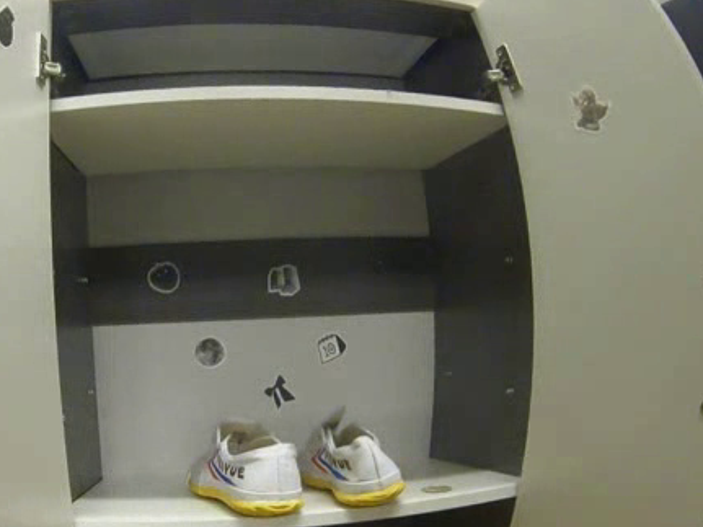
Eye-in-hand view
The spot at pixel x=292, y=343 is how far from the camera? Roughly 27.1 inches.
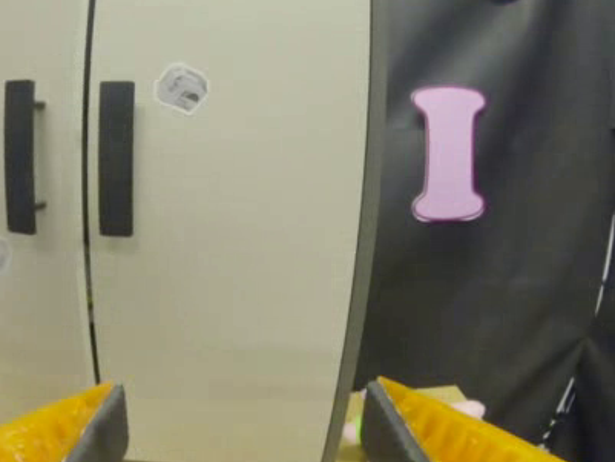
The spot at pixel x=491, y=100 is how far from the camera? Roughly 37.7 inches.
